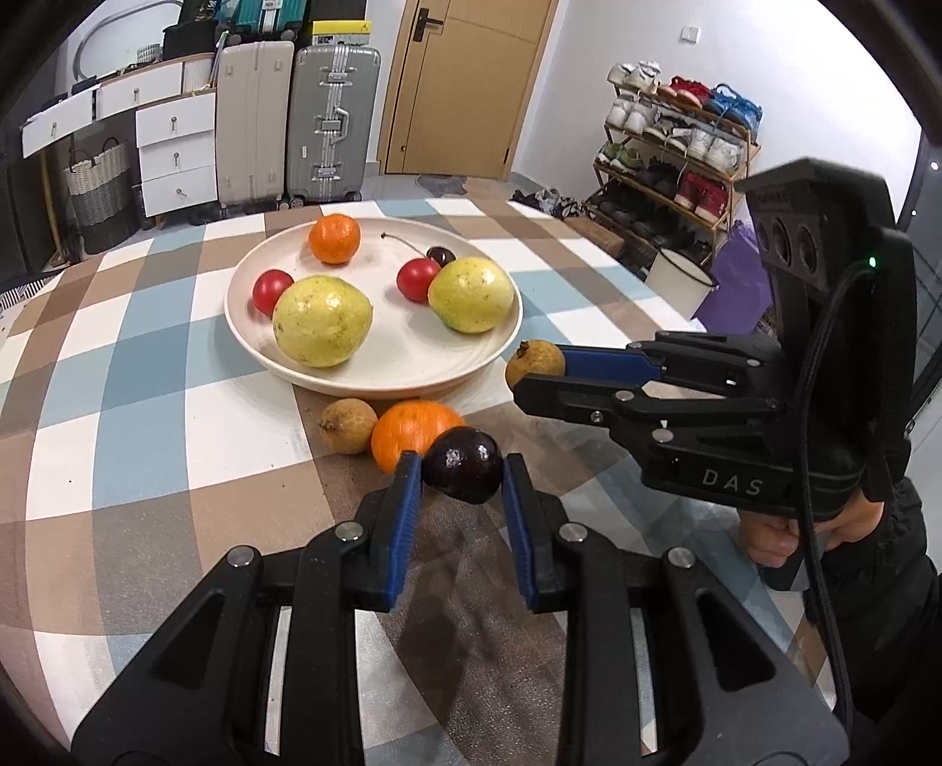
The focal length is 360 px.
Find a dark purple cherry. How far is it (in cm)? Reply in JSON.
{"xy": [465, 479], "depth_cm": 11.4}
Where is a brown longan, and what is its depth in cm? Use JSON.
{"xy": [348, 426], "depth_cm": 15.0}
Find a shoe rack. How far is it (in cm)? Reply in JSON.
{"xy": [677, 171], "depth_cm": 115.5}
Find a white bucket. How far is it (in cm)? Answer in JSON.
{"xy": [680, 280], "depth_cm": 101.2}
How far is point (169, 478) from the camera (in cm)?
12.6
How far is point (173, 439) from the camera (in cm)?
14.0
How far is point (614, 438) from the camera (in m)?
0.127
